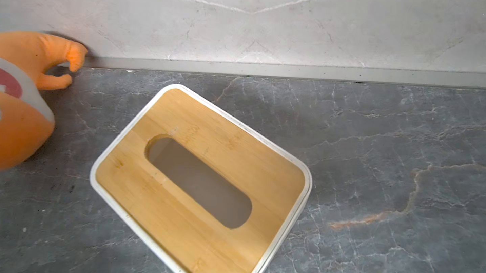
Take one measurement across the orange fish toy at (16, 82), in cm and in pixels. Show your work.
True size ≈ 17.1 cm
Opposite edges: (16, 32), (16, 165)
Apparent size = 165 - 32 = 133 px
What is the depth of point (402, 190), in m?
0.232
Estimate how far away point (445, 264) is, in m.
0.205
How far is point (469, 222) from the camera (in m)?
0.215
